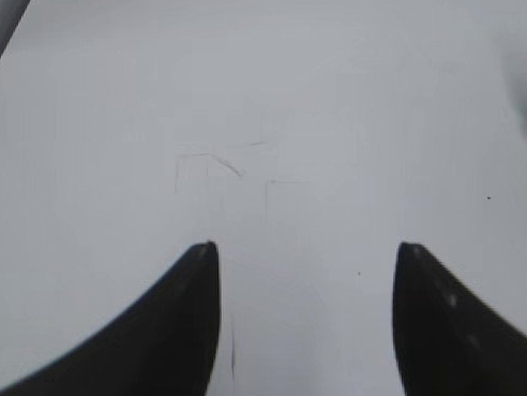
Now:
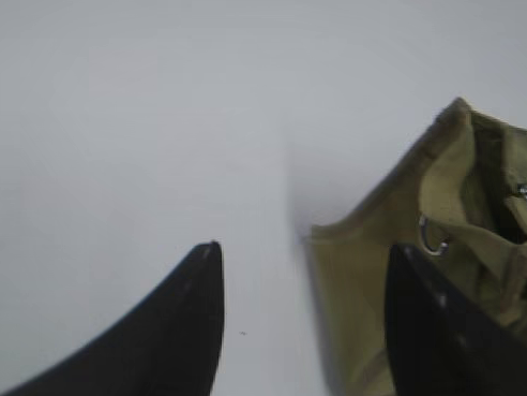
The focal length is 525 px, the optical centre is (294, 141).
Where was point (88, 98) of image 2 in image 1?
[316, 34]
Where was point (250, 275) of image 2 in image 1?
[483, 152]
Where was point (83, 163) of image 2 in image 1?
[321, 81]
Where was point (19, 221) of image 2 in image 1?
[283, 125]
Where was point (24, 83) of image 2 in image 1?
[267, 32]
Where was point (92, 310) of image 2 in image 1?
[349, 182]
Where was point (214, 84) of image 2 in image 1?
[422, 5]
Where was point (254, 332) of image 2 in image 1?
[496, 196]
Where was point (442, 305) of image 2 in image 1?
on the gripper
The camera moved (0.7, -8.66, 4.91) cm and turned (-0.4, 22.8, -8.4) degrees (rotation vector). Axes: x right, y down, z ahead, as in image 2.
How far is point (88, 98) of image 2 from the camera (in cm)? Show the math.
Same point in image 1: (316, 34)
Lens distortion: small
Without the rotation = (316, 34) rotated by (0.4, -22.8, 8.4) degrees = (117, 12)
Shift in y = 12 - 98 = -86 px
Pixels from centre = 12 - 141 = -129 px
Depth = (focal length * move down - pixels from centre * move ahead) / shift = (525 * (-8.66) - (-129) * 4.91) / (-86) = (-4546.5 - (-633.39)) / (-86) = -3913.11 / (-86) = 45.5 cm
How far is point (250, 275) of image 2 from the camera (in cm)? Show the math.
Same point in image 1: (483, 152)
Lens distortion: small
Without the rotation = (483, 152) rotated by (0.4, -22.8, 8.4) degrees = (264, 159)
Shift in y = 159 - 275 = -116 px
Pixels from centre = 159 - 141 = 18 px
Depth = (focal length * move down - pixels from centre * move ahead) / shift = (525 * (-8.66) - 18 * 4.91) / (-116) = (-4546.5 - 88.38) / (-116) = -4634.88 / (-116) = 40.0 cm
